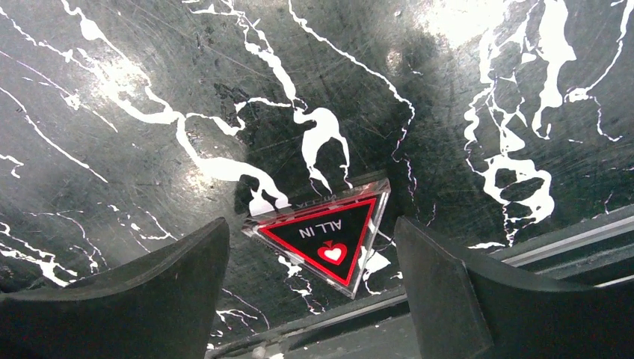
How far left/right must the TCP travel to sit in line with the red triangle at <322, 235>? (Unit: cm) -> right: 0.4 cm
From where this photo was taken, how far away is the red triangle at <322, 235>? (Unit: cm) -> 15.3 cm
